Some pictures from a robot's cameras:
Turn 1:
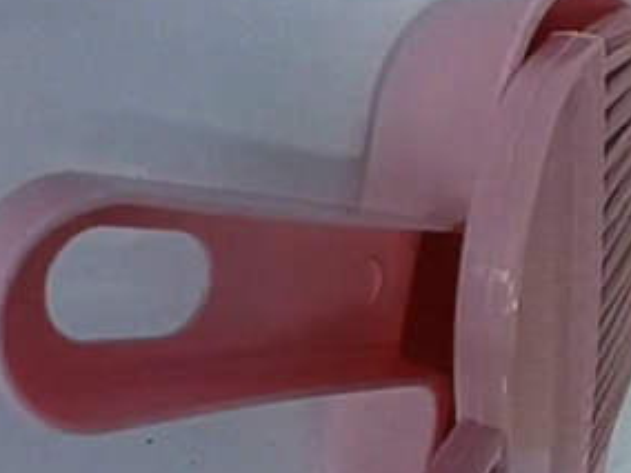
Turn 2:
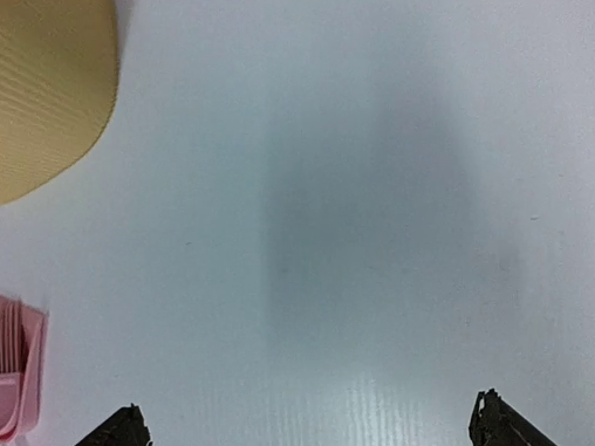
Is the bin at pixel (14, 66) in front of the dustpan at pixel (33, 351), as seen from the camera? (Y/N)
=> Y
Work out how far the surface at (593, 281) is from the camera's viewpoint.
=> 18.8 centimetres
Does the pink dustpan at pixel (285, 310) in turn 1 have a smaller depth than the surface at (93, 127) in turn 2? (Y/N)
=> Y
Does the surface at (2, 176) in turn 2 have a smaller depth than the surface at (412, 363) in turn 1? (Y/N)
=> N
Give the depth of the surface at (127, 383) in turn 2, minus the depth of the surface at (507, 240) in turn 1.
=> 14.4 centimetres
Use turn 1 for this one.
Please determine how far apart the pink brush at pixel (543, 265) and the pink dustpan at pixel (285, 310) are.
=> 4.3 centimetres
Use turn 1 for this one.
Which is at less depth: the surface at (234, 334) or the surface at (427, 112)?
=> the surface at (234, 334)
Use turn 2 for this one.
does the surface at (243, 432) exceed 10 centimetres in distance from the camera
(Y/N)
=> Y
